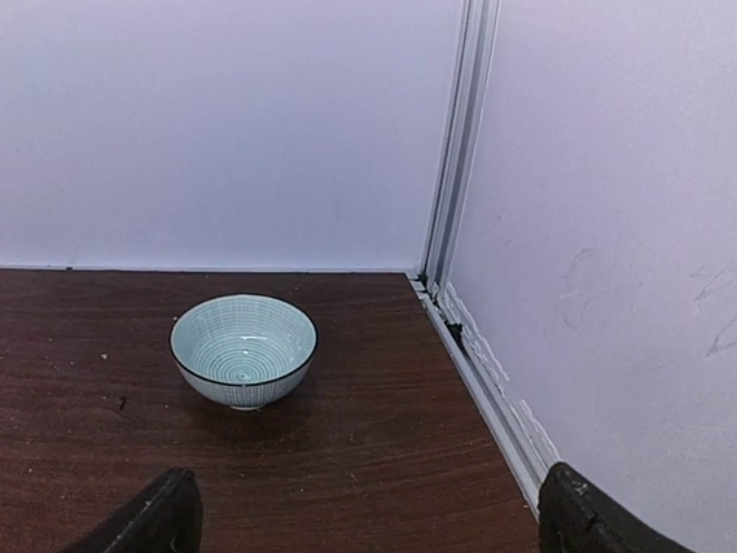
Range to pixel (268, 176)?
around 50.1 centimetres
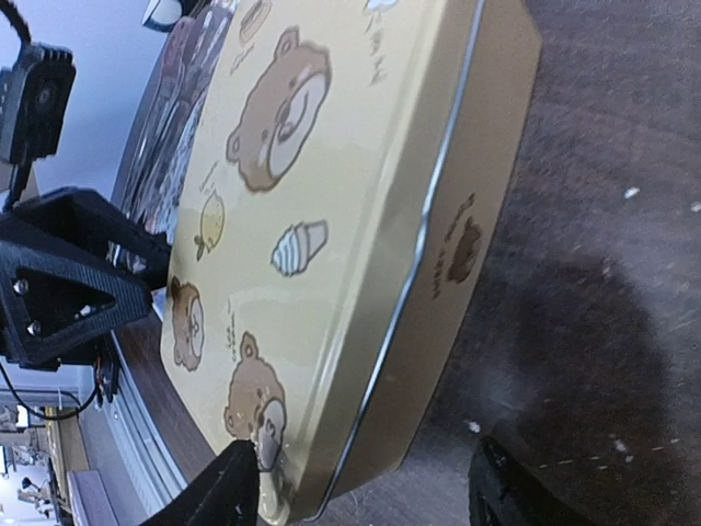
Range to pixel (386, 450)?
around 11.0 centimetres
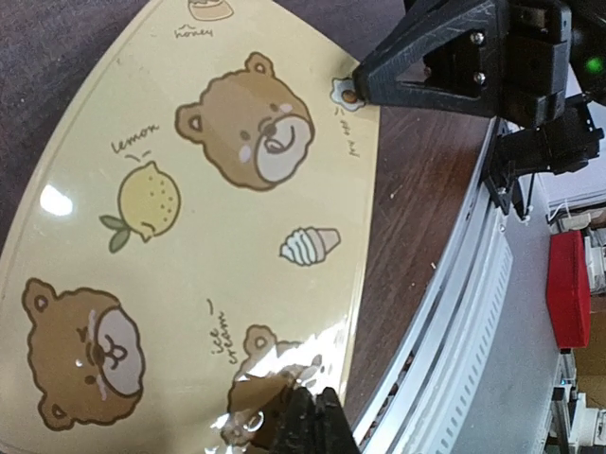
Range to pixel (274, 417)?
around 8.8 centimetres
